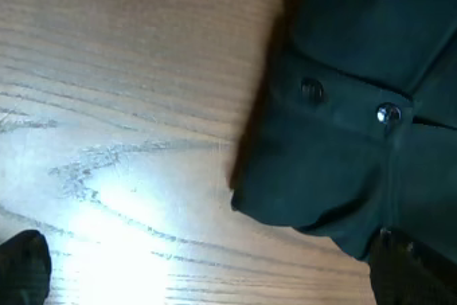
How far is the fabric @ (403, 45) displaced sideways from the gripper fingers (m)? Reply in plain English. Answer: Around 0.102m to the right.
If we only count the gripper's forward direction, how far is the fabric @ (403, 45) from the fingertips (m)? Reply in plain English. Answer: Something like 0.148m.
